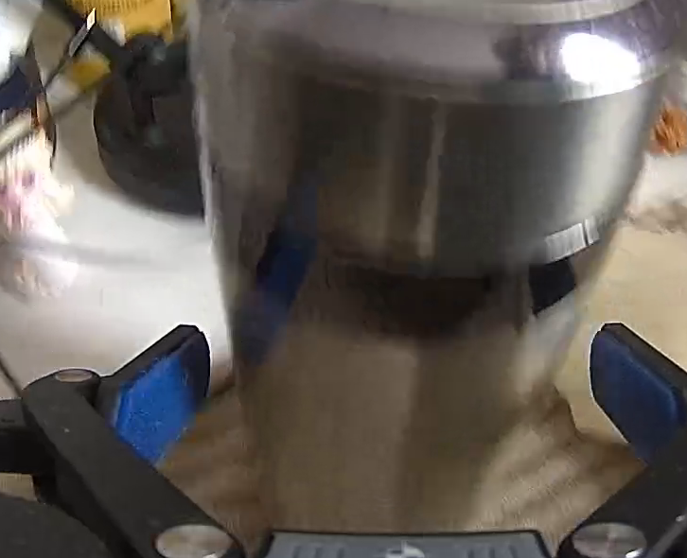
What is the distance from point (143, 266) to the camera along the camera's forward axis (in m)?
0.360

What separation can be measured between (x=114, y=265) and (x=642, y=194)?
30.8cm

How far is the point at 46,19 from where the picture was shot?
331mm

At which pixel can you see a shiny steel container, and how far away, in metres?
(428,141), 0.081 metres

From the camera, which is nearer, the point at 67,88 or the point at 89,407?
the point at 89,407

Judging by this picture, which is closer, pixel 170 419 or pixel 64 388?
pixel 64 388

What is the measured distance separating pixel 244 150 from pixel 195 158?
0.295m

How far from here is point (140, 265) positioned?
0.362 metres

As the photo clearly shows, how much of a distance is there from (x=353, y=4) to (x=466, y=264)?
3.8 cm

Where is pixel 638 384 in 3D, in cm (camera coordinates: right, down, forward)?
(4.8, 1.9, 11.1)

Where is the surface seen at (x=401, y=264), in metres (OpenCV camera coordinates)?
(0.008, -0.002, 0.096)

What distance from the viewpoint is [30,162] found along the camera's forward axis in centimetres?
30.6

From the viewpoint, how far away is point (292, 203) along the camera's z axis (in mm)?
96

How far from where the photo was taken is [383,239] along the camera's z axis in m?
0.094

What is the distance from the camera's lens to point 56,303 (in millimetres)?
341

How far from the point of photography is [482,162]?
0.270 feet

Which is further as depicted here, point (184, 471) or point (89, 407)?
point (184, 471)
